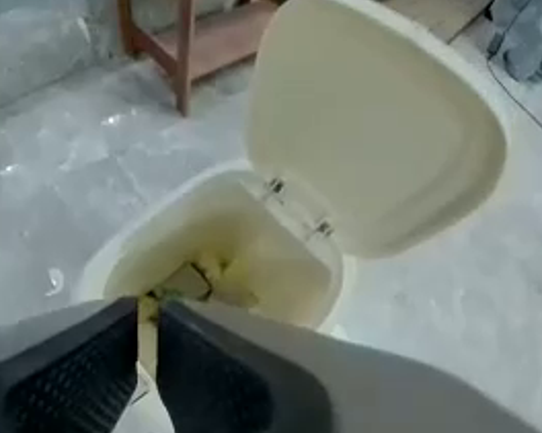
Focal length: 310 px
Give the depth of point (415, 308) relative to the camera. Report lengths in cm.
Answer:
I'd say 81.2cm.
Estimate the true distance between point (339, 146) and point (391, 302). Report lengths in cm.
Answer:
~63.2cm
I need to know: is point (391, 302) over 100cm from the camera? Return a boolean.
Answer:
false
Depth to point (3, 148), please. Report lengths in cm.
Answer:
I'd say 65.5cm.
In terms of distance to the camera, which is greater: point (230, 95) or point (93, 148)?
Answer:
Looks like point (230, 95).
